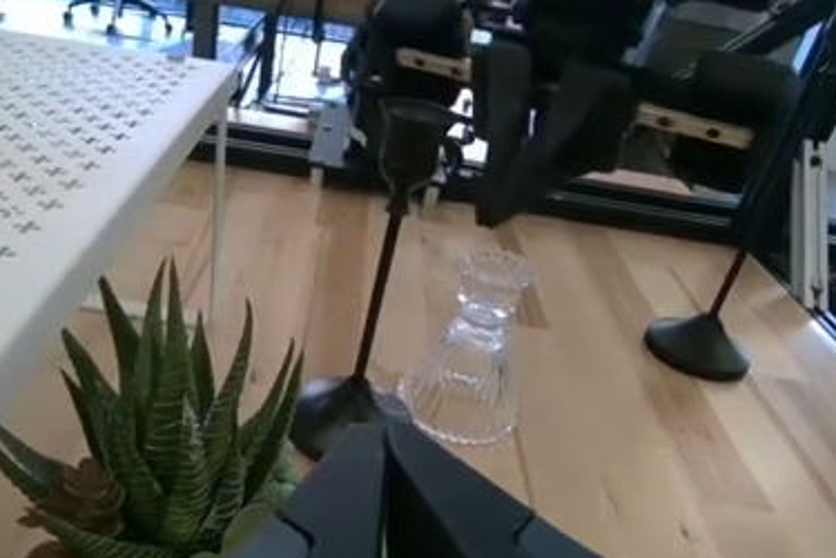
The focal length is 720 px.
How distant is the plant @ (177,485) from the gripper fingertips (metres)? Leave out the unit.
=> 0.116
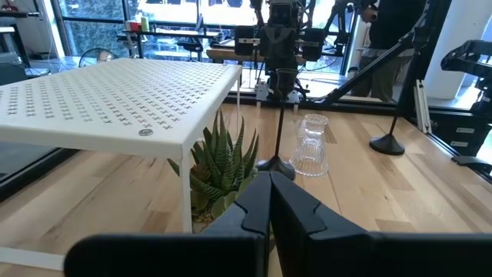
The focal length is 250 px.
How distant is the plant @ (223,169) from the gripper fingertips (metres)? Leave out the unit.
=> 0.150
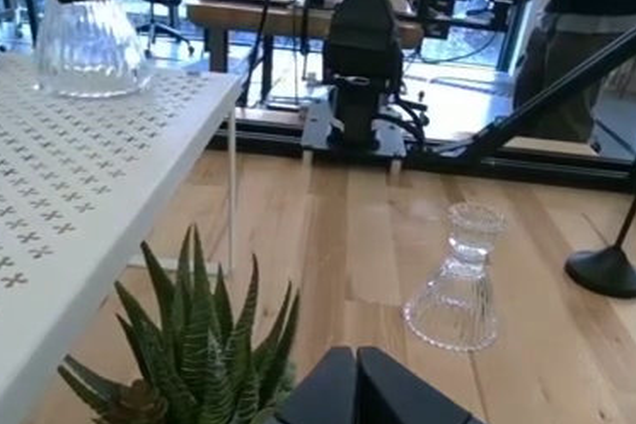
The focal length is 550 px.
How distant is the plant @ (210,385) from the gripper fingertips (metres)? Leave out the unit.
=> 0.113
